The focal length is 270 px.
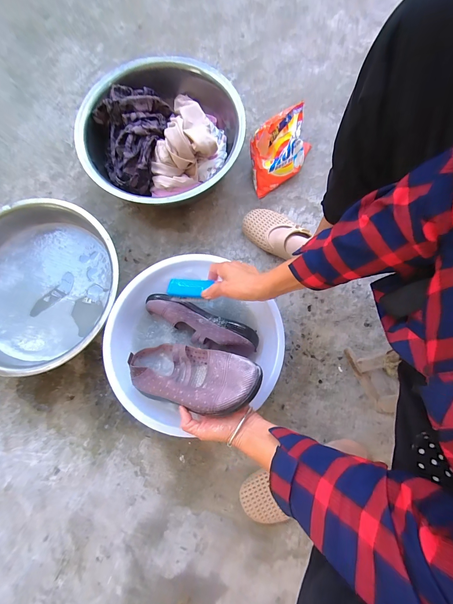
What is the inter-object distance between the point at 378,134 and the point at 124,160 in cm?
51.1

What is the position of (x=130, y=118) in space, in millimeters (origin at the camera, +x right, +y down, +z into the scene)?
(-229, -435, 644)

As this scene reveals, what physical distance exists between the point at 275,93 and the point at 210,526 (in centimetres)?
112.9

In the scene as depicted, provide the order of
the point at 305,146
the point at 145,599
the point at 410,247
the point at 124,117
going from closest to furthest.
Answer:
1. the point at 410,247
2. the point at 145,599
3. the point at 124,117
4. the point at 305,146

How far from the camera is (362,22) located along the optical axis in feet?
2.936

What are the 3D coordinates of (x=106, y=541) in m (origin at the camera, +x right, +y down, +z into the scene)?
(-0.232, 0.462, 0.524)

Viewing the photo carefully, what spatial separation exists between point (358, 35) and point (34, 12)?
1138mm

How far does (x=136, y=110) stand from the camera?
2.127ft

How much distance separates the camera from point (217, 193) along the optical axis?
0.724 metres

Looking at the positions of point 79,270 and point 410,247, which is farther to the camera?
point 79,270

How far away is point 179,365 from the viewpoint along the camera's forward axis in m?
0.467

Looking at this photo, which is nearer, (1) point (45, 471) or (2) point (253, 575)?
(2) point (253, 575)

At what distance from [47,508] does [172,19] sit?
1.499m

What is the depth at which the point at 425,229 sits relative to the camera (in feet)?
0.872

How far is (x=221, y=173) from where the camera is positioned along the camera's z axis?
61.0 cm

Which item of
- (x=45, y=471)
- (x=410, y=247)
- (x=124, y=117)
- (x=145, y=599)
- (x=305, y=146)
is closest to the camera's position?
(x=410, y=247)

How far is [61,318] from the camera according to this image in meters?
0.610

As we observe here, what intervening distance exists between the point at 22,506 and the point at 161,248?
0.618 metres

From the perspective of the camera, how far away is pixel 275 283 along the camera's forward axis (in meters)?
0.394

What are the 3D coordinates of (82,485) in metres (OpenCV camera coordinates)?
(-0.295, 0.376, 0.555)

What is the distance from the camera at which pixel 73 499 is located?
0.545 metres

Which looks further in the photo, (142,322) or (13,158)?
(13,158)

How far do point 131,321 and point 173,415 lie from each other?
219 millimetres
